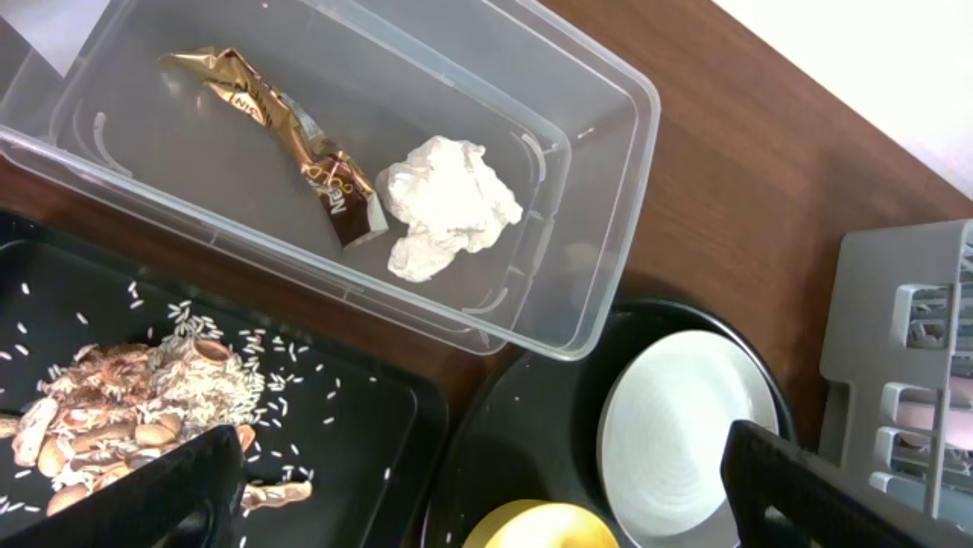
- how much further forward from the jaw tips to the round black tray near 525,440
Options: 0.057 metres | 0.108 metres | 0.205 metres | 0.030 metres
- 0.205 metres
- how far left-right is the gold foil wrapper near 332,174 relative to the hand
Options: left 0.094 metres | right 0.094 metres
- left 0.094 metres
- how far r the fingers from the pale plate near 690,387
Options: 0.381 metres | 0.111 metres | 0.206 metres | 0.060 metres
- 0.381 metres
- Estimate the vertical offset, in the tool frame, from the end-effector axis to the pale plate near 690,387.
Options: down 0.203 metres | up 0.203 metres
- down 0.203 metres
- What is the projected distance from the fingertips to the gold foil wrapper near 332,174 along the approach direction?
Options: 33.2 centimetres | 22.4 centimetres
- 22.4 centimetres
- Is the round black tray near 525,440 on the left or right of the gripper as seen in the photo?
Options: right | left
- right
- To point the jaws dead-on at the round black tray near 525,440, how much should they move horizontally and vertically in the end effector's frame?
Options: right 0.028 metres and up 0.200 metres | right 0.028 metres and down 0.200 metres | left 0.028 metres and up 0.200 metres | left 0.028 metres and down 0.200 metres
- right 0.028 metres and down 0.200 metres
